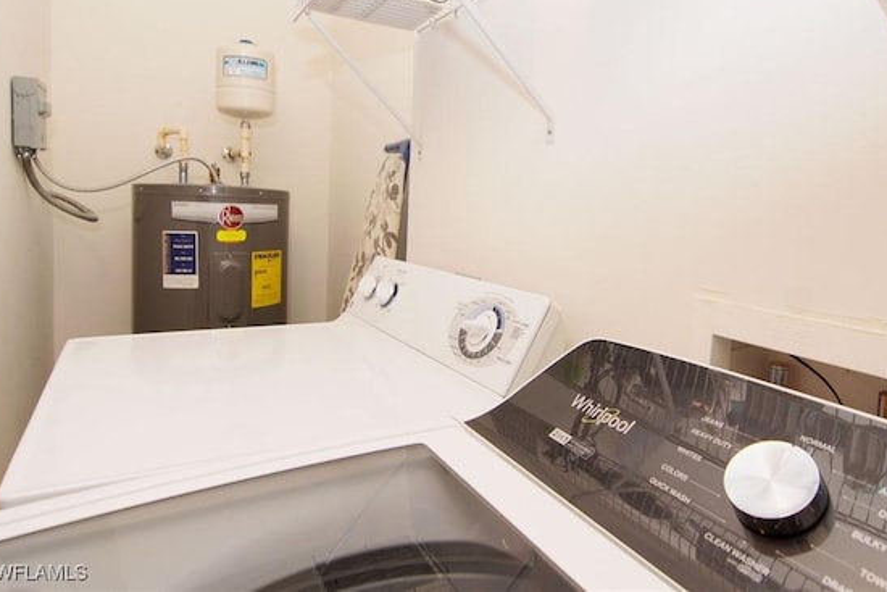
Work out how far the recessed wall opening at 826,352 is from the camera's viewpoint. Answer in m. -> 0.723
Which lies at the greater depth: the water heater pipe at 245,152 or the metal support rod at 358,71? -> water heater pipe
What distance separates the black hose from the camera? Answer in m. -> 1.679
